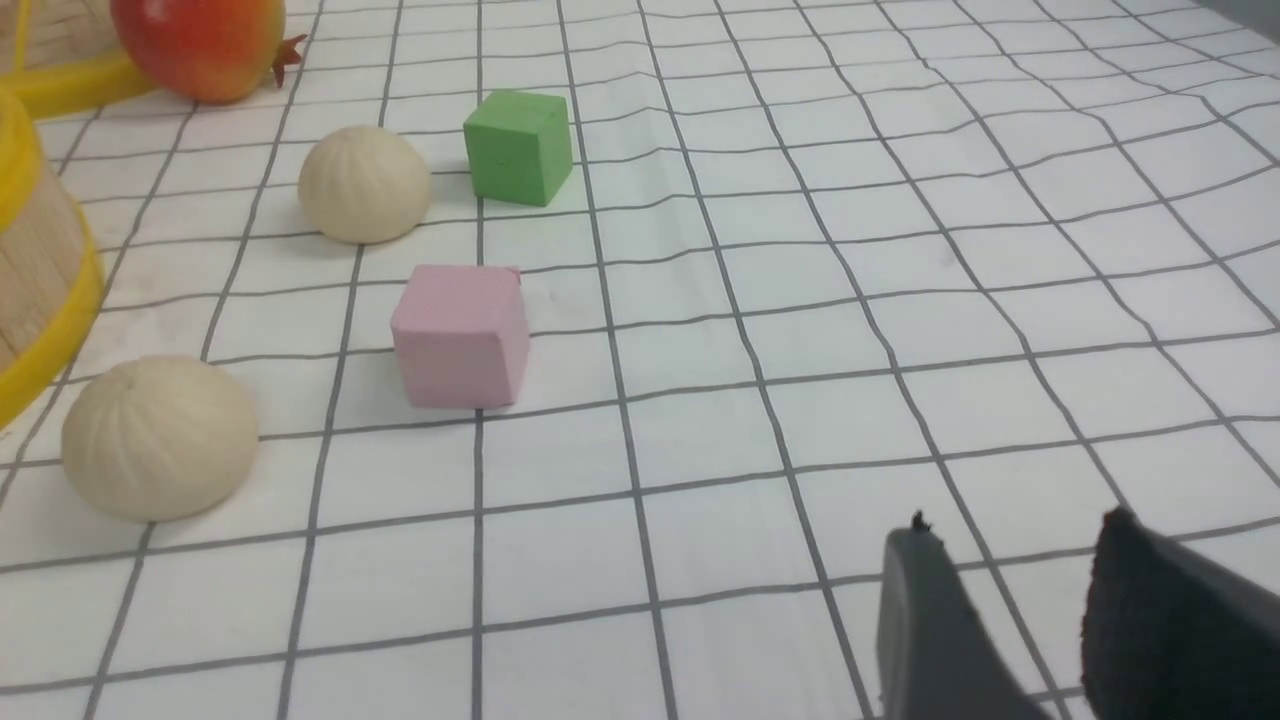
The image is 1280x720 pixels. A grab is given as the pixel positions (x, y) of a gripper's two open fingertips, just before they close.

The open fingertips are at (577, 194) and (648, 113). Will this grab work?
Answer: No

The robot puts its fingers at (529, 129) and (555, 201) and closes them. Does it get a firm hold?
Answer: Yes

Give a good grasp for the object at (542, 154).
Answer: [[445, 153], [604, 175]]

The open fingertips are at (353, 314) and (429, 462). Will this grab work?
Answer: No

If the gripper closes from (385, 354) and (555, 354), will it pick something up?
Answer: Yes

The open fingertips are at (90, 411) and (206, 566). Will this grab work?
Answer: Yes

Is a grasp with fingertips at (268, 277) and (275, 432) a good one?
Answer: No

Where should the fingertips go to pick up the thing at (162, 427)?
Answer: [[62, 481], [281, 417]]

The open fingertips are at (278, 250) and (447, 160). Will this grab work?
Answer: Yes

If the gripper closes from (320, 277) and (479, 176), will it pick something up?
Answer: No

